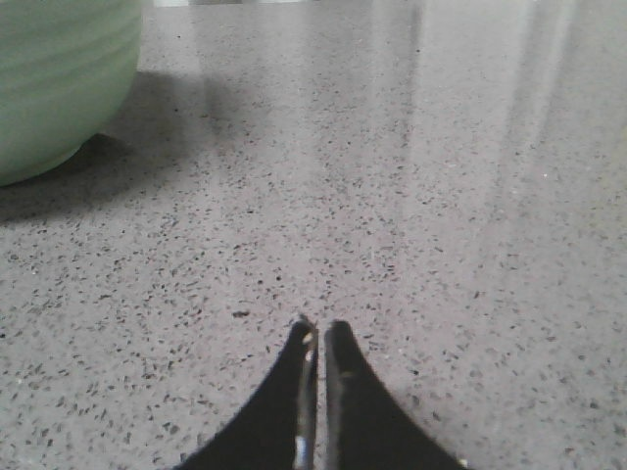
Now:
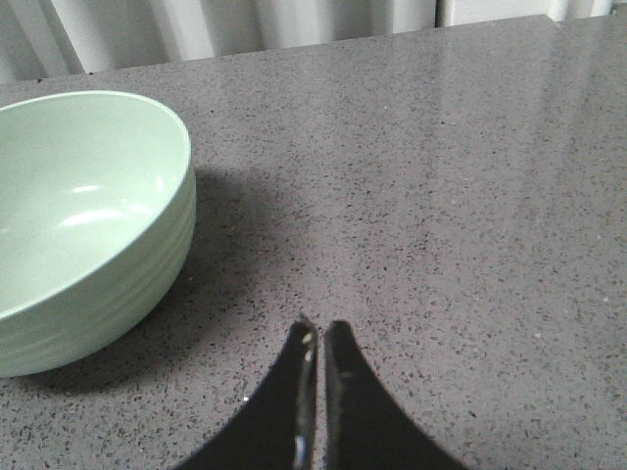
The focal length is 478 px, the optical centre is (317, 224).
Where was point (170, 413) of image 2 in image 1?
[79, 243]
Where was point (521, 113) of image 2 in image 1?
[497, 47]
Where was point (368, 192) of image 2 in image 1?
[337, 92]
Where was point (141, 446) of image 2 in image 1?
[35, 270]
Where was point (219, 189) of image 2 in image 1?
[176, 85]
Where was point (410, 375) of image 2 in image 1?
[369, 220]
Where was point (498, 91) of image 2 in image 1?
[474, 33]
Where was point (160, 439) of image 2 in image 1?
[60, 264]
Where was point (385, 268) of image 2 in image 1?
[349, 144]
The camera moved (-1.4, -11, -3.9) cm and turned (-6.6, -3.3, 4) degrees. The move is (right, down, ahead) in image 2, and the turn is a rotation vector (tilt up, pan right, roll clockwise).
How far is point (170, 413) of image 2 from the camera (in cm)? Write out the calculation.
In image 1: (79, 243)
Lens distortion: small
With the camera's turn undone = (79, 243) rotated by (6.6, 3.3, -4) degrees = (112, 203)
Disparity in y = 203 - 413 = -210 px
Pixels from centre = 203 - 224 = -21 px
Depth = (focal length * move down - pixels from centre * move ahead) / disparity = (478 * (-11) - (-21) * (-3.9)) / (-210) = (-5258 - 81.9) / (-210) = -5339.9 / (-210) = 25.4 cm
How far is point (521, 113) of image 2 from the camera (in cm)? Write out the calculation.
In image 1: (497, 47)
Lens distortion: small
With the camera's turn undone = (497, 47) rotated by (6.6, 3.3, -4) degrees = (524, -38)
Disparity in y = -38 - 113 = -151 px
Pixels from centre = -38 - 224 = -262 px
Depth = (focal length * move down - pixels from centre * move ahead) / disparity = (478 * (-11) - (-262) * (-3.9)) / (-151) = (-5258 - 1021.8) / (-151) = -6279.8 / (-151) = 41.6 cm
